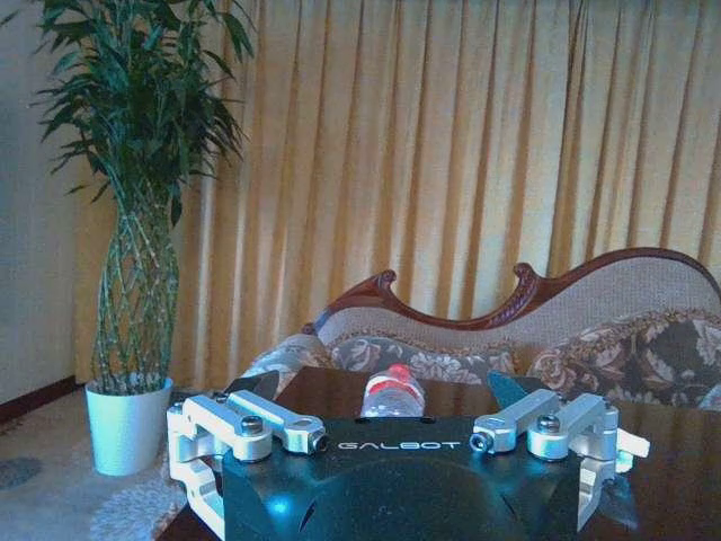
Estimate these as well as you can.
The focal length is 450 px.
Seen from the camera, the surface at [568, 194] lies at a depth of 233 centimetres.
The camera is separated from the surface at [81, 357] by 258 centimetres.
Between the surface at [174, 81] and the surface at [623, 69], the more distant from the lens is the surface at [623, 69].
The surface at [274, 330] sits 252 centimetres from the camera.
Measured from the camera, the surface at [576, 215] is 234 centimetres away.
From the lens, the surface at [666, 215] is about 232 centimetres away.
